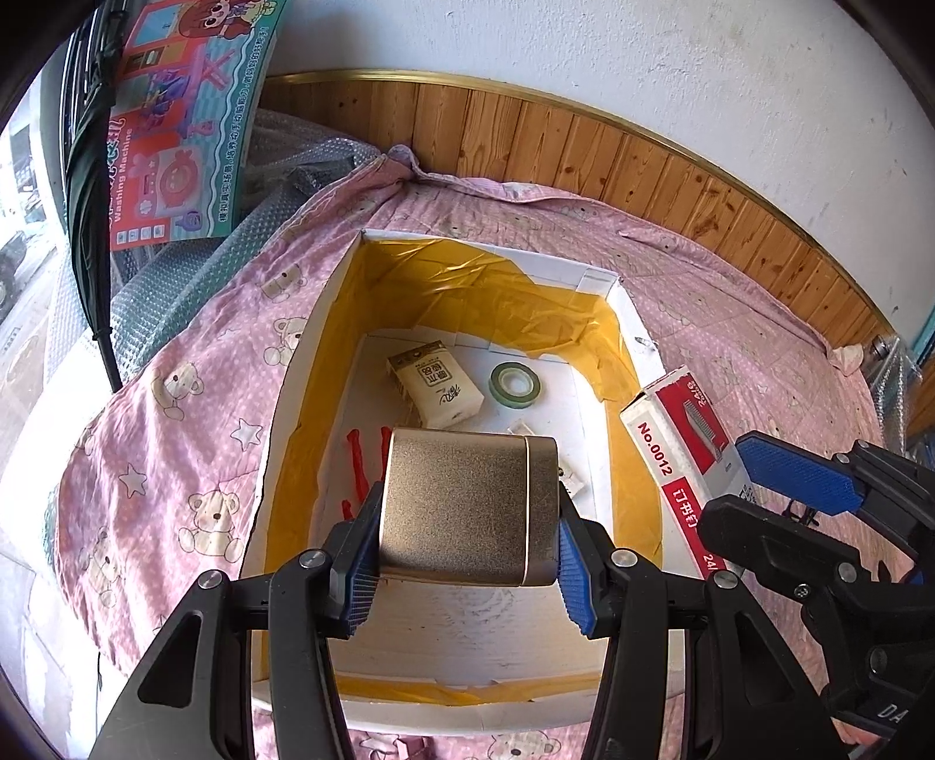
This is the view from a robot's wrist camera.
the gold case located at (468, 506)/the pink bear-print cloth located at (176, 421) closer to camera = The gold case
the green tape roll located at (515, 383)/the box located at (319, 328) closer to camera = The box
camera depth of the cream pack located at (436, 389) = 12 in
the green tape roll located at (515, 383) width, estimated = 2 in
